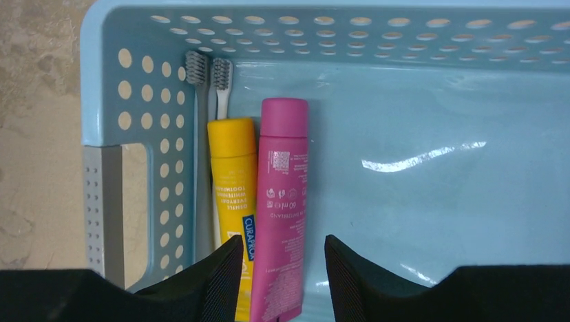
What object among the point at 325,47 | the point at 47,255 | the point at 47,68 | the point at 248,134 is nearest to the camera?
the point at 325,47

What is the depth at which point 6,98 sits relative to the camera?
0.797 ft

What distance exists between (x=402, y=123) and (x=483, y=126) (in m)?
0.05

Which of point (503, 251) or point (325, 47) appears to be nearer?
point (325, 47)

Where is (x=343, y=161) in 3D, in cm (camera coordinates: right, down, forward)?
(3.8, 0.0, 19.5)

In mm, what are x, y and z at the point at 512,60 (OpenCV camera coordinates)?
(122, -54, 157)

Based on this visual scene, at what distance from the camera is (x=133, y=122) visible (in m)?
0.15

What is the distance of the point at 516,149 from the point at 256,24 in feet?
0.55

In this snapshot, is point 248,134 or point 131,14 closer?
point 131,14

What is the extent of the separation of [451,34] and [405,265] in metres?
0.14

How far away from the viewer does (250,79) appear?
0.656 feet

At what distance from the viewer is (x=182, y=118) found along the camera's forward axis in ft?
0.62

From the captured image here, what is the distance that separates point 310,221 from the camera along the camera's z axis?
204mm

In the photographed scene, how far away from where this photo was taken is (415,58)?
168 millimetres

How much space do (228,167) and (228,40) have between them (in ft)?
0.23

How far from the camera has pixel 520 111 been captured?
17.3 cm

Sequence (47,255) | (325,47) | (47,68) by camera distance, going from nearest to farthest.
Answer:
(325,47) < (47,68) < (47,255)

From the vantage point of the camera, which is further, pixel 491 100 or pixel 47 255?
pixel 47 255

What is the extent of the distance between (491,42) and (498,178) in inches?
3.45

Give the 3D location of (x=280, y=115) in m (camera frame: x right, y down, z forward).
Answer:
(-0.003, -0.026, 0.171)

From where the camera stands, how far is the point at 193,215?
20.9cm

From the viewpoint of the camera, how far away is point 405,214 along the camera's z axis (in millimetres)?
192

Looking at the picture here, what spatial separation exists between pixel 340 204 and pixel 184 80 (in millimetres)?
128
